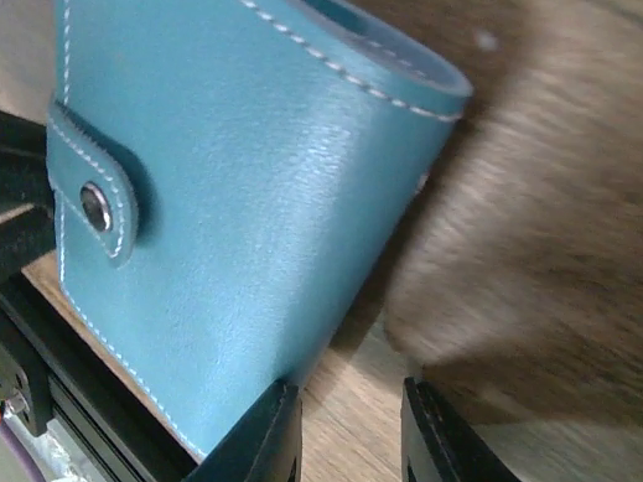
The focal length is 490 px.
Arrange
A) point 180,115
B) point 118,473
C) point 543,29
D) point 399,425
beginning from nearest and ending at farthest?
point 543,29, point 180,115, point 399,425, point 118,473

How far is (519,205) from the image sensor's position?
6.9 centimetres

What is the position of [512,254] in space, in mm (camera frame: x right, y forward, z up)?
(29, 72, -2)

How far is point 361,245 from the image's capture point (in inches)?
2.86

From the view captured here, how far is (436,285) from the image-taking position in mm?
83

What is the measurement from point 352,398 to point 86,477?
0.241 metres

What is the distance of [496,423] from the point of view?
86 millimetres

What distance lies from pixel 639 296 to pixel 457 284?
0.027 metres

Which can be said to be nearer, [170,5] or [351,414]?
[170,5]

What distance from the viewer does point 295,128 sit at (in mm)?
66

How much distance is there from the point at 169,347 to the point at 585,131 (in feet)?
0.304

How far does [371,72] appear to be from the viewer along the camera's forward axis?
5.8 cm

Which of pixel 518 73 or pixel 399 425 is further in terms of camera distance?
pixel 399 425

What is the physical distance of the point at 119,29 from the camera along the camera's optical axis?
0.081 m

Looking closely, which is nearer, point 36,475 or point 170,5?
point 170,5

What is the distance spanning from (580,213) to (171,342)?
0.281 ft

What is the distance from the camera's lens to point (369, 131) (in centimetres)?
6.1

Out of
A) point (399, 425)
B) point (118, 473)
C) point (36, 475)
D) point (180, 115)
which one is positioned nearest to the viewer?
point (180, 115)

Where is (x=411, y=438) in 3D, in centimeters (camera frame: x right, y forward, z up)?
(1.6, 8.4, -3.4)

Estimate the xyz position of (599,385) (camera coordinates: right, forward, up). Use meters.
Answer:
(0.042, 0.071, -0.022)

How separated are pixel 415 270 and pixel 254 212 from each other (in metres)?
0.030

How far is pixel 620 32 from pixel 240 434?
72 millimetres

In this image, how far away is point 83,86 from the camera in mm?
94
